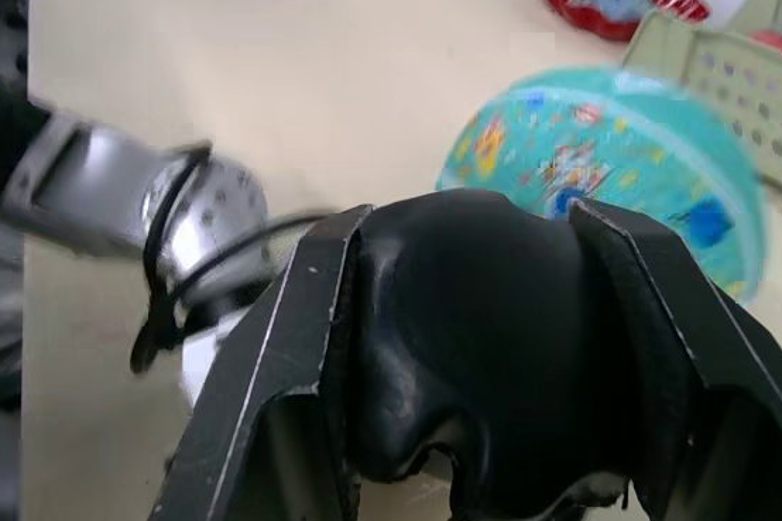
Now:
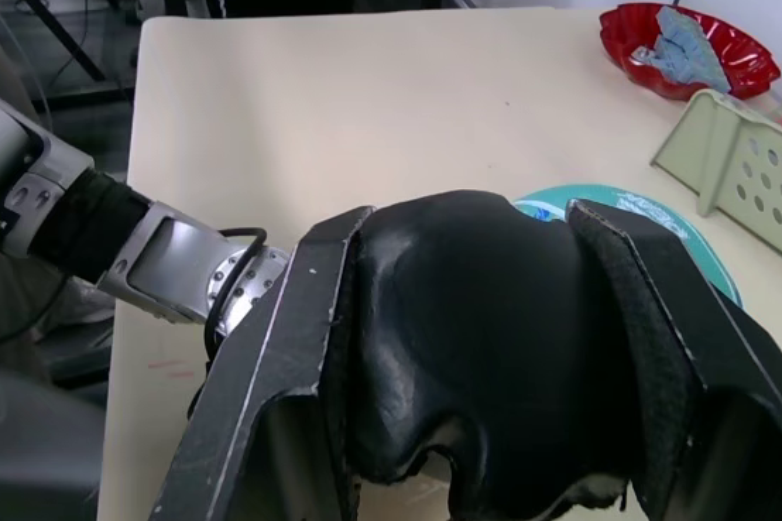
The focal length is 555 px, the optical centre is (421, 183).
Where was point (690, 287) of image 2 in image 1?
on the gripper
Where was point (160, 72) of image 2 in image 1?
[56, 30]
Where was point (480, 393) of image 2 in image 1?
on the gripper
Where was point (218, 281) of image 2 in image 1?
[154, 200]
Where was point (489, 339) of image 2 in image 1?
on the gripper
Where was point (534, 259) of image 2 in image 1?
on the gripper
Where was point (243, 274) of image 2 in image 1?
[186, 187]
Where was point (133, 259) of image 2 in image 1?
[38, 177]
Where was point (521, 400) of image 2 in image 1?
on the gripper
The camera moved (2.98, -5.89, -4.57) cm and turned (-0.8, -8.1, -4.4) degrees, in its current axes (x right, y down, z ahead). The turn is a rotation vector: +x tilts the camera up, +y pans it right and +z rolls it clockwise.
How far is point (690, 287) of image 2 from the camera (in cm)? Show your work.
In image 1: it moves with the camera, so can't triangulate
Depth: about 6.6 cm
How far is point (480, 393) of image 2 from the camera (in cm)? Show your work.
In image 1: it moves with the camera, so can't triangulate
Depth: about 6.5 cm
